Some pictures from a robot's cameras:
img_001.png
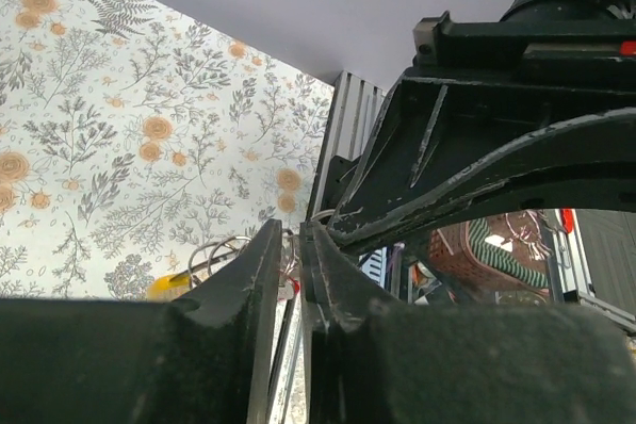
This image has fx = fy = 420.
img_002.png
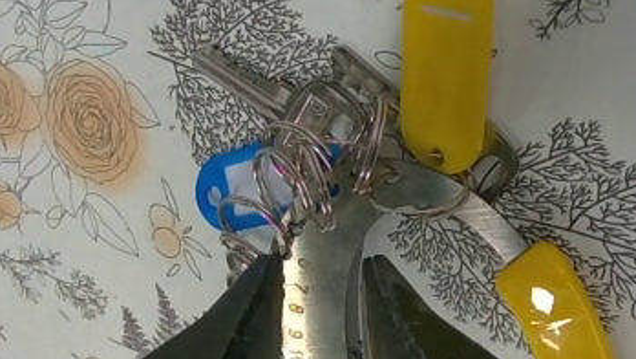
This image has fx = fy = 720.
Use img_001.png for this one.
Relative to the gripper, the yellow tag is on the left.
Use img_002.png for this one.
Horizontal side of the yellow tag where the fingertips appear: left
